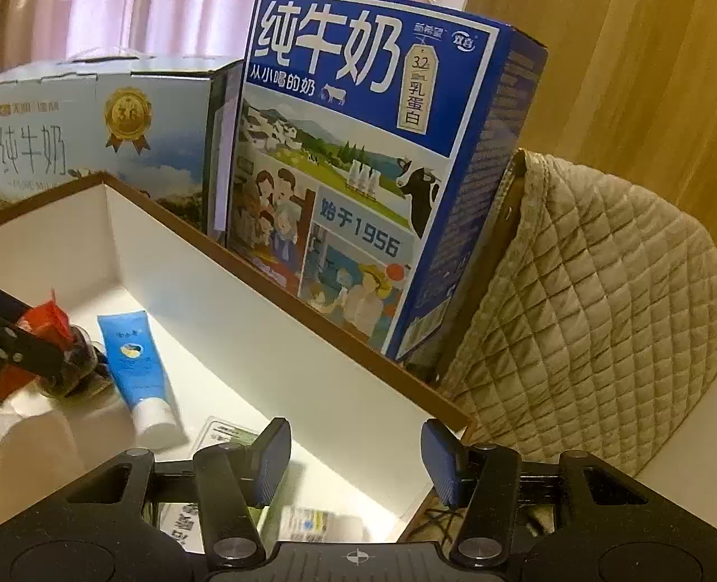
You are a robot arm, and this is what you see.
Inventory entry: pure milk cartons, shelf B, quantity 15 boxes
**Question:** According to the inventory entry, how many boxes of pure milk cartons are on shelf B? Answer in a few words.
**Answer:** 15 boxes

**Question:** Can you tell if the spot at pixel (598, 151) is closer to the camera than the spot at pixel (92, 137)?
**Answer:** No.

**Question:** Next: the spot at pixel (245, 525) or the packet seen at (46, 318), which is closer to the camera?
**Answer:** The nearer one is the spot at pixel (245, 525).

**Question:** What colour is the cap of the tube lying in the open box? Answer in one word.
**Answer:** White

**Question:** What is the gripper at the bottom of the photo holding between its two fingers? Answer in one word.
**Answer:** Nothing

**Question:** what depth is the quilted beige cover seen at (597, 305) at
**Answer:** Approximately 0.392 m.

**Question:** How far away from the viewer does the spot at pixel (134, 306) sit?
**Answer:** I'd say 0.343 m.

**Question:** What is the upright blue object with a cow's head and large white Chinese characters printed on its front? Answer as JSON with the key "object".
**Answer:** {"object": "milk carton box"}

